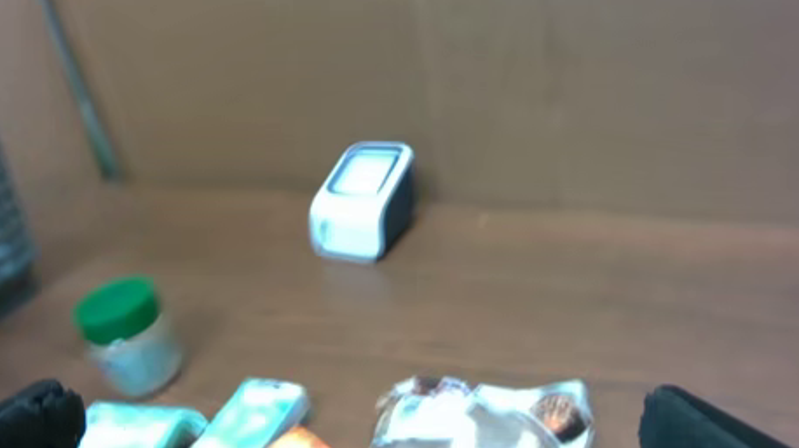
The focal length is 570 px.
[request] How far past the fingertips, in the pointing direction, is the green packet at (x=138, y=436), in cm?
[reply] About 21.5cm
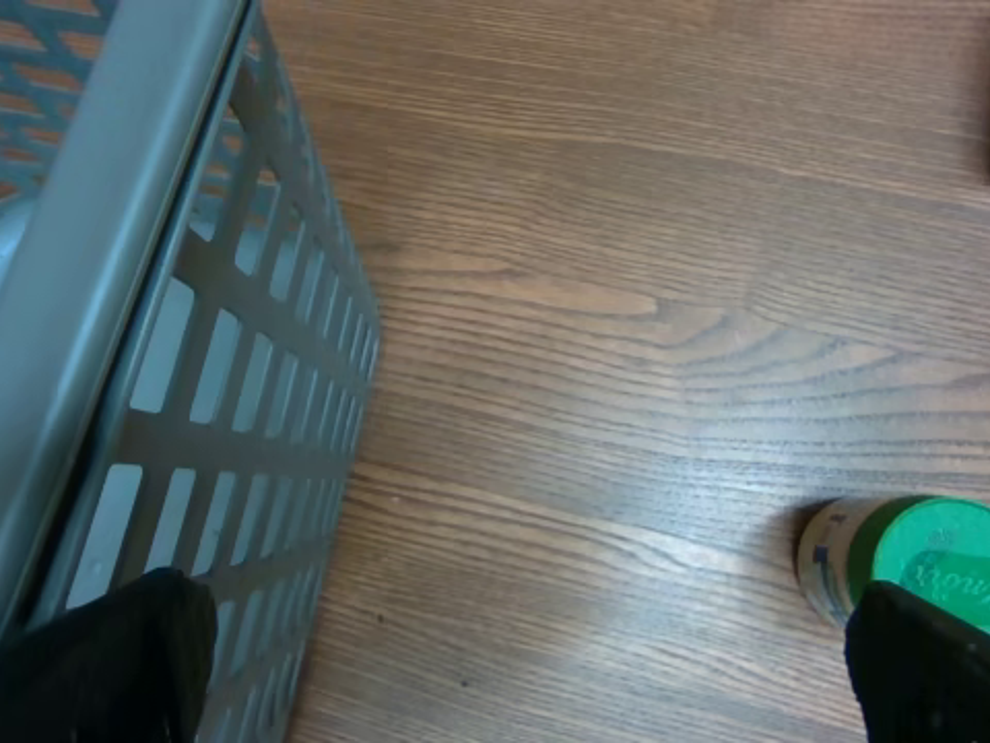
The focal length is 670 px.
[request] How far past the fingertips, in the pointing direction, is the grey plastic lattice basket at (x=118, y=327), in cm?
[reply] About 0.7cm
